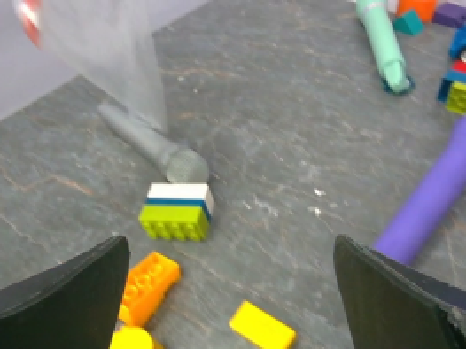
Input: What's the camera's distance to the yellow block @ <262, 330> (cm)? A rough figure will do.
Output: About 29 centimetres.
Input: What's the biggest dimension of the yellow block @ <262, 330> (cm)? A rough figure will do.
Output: It's about 5 centimetres long.
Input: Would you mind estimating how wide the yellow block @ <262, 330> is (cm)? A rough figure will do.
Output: That'd be about 3 centimetres.
